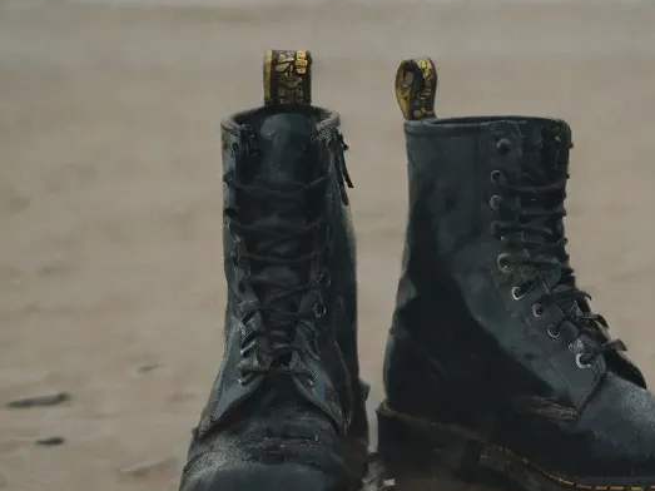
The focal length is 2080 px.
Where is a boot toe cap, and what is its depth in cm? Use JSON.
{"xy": [262, 490], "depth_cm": 112.8}
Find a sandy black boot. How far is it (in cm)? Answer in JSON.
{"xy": [283, 345], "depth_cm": 120.9}
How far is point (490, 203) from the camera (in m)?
1.248
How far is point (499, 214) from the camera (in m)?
1.250
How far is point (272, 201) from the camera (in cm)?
122.5
